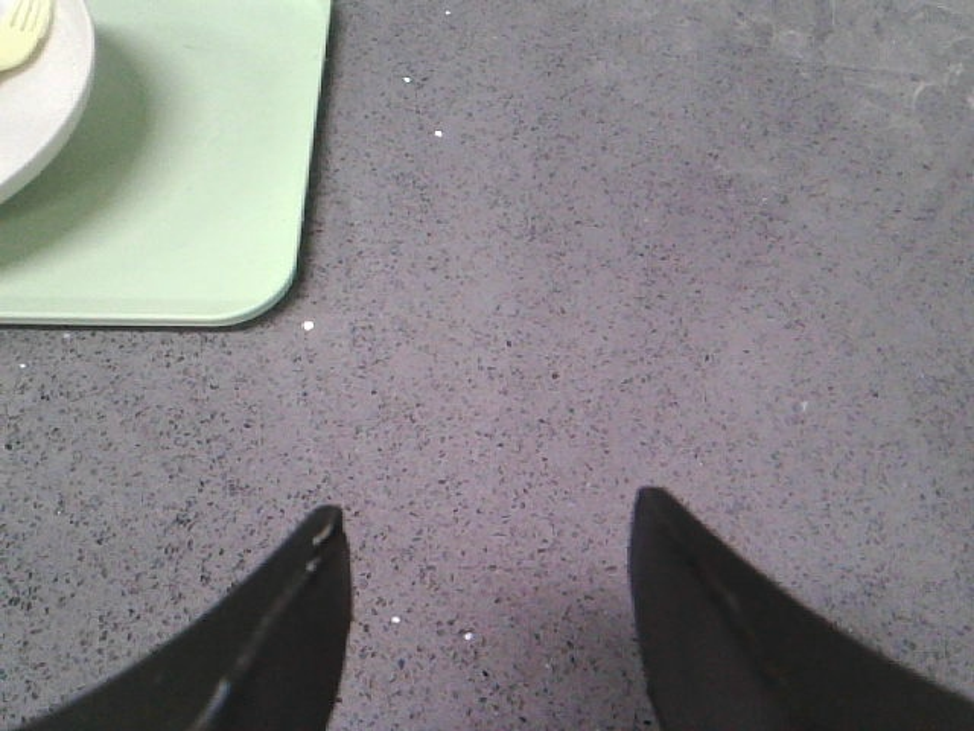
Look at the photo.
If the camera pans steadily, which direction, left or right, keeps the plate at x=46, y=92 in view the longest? Left.
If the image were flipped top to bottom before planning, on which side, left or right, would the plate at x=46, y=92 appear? Left.
